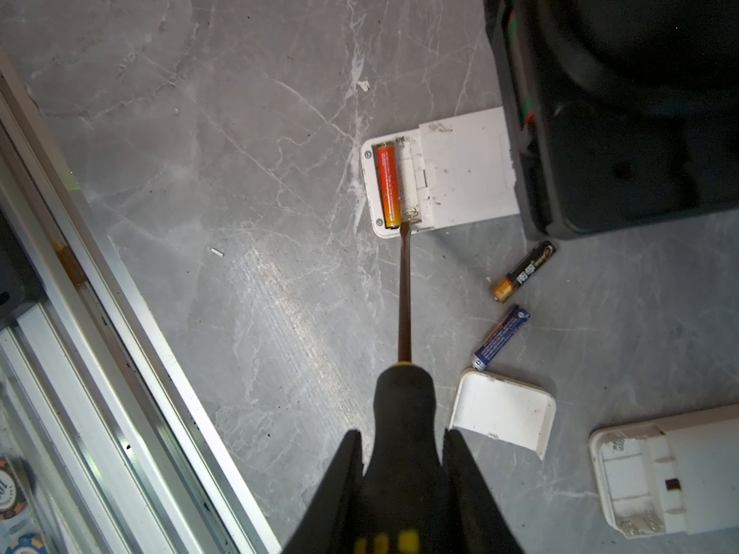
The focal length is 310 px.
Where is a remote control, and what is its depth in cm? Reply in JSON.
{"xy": [468, 167], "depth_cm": 18.7}
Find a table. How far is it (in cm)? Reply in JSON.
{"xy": [256, 312], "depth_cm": 20.4}
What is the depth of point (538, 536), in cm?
19.0
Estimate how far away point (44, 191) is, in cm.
22.9
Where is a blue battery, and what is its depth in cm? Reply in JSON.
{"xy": [501, 338], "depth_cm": 18.2}
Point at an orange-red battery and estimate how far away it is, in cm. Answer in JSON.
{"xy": [389, 186], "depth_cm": 18.3}
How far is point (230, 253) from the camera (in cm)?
20.5
